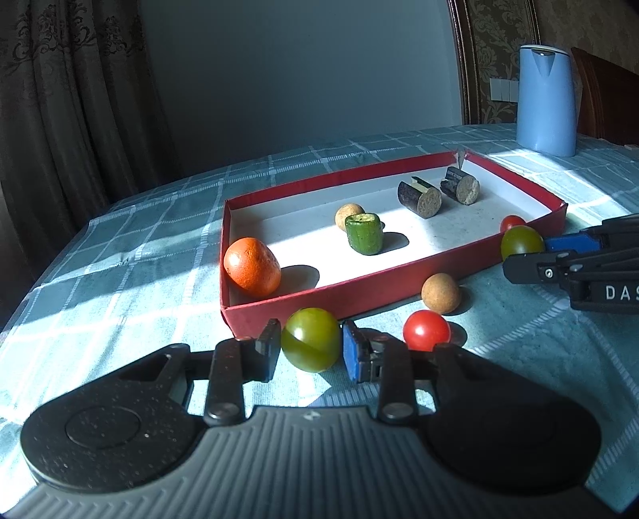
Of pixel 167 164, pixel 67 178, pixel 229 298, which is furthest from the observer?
pixel 167 164

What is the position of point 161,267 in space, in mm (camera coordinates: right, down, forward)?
(-159, 14, 288)

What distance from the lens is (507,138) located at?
1.752 feet

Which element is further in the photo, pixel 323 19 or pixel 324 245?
pixel 323 19

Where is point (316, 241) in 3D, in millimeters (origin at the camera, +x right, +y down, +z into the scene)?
(5, -12, 277)

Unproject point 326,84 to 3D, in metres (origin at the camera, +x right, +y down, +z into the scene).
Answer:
(0.054, -0.647, 1.009)

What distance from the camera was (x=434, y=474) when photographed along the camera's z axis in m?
0.039

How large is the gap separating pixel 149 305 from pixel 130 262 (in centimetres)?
10.8

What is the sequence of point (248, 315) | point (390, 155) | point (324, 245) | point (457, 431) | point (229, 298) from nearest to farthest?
point (457, 431) → point (248, 315) → point (229, 298) → point (324, 245) → point (390, 155)

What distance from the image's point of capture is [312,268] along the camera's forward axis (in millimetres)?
243

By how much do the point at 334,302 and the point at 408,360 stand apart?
0.312 feet

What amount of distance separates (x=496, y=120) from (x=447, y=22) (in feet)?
1.400

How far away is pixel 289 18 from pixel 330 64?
0.251 meters

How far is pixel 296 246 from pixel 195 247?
0.393 feet

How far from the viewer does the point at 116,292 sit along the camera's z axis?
25.9 cm

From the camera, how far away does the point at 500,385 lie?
0.061m

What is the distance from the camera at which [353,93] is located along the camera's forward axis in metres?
1.019

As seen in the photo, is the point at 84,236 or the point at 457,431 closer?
the point at 457,431

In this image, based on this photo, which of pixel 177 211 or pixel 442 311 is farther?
pixel 177 211

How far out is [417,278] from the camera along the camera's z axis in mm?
185

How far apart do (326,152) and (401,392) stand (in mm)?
543

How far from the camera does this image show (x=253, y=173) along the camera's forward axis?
19.39 inches

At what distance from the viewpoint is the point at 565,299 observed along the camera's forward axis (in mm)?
154
